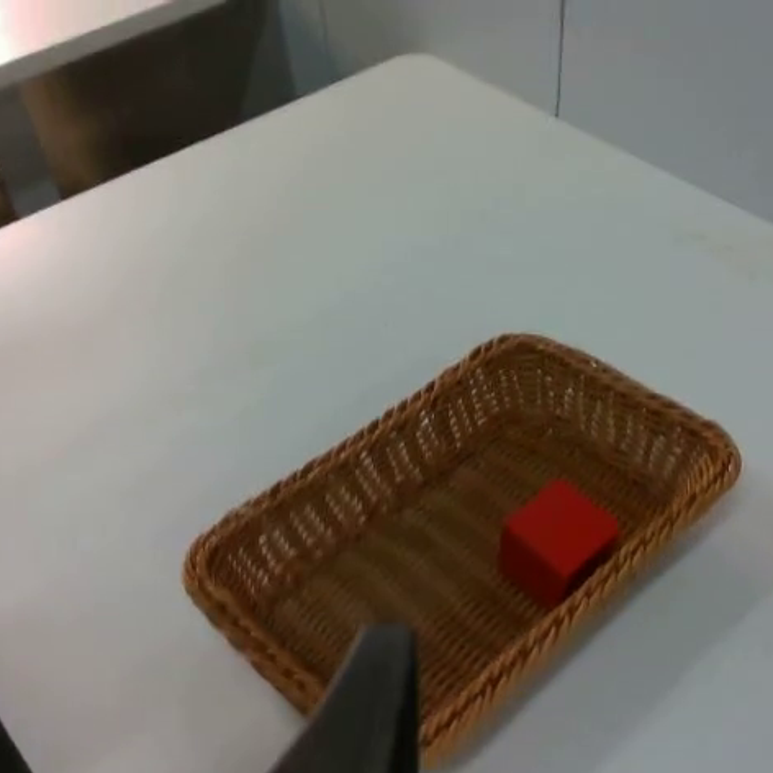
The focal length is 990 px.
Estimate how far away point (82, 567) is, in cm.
62.0
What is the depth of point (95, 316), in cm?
79.7
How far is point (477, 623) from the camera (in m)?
0.566
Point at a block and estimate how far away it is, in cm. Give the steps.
Pixel: (559, 536)
Opposite edges: (512, 582), (592, 502)
Size in the image = √((592 − 512)² + (582 − 502)²) = 113 px
Actual size ≈ 6.6 cm
Distance from the camera = focal length × actual size ÷ size in the image = 990 × 6.6 ÷ 113 = 57.8 cm
